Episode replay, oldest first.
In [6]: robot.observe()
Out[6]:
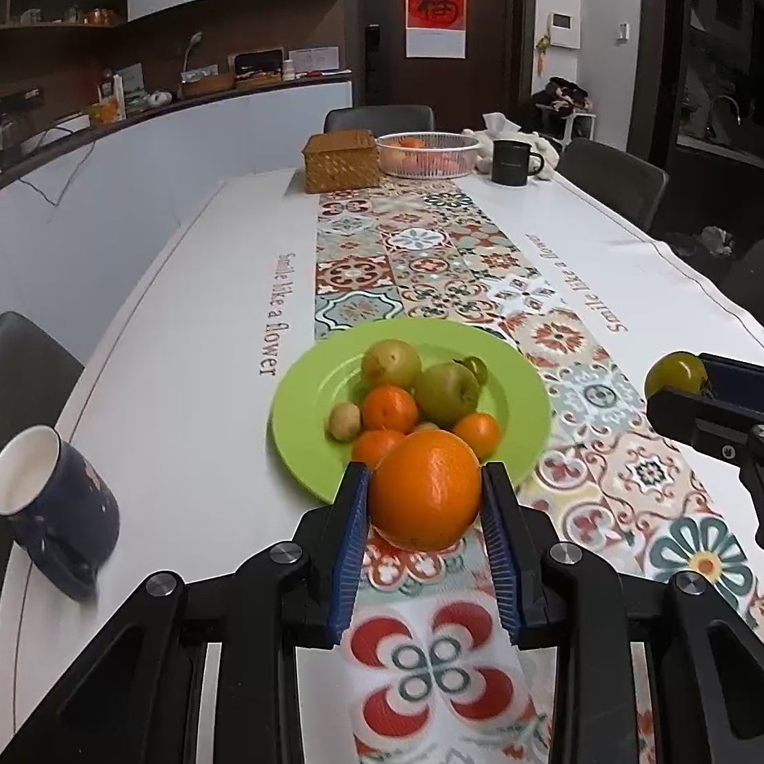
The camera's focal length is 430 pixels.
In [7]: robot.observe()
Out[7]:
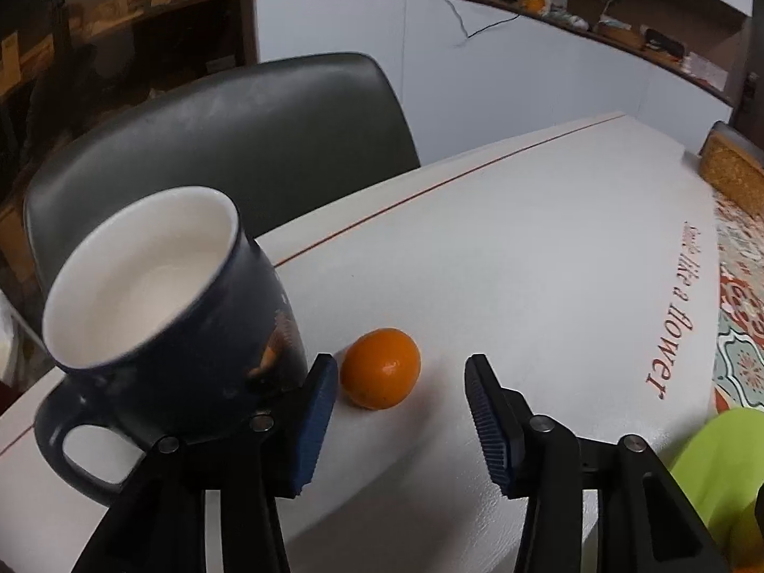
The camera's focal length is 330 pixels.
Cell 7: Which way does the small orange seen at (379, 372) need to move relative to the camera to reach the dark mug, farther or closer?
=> closer
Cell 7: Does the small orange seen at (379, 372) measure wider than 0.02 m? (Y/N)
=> Y
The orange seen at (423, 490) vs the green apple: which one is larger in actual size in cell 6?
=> green apple
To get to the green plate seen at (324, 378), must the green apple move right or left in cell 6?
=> left
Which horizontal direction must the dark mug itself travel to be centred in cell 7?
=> right
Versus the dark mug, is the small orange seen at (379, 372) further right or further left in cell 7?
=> right
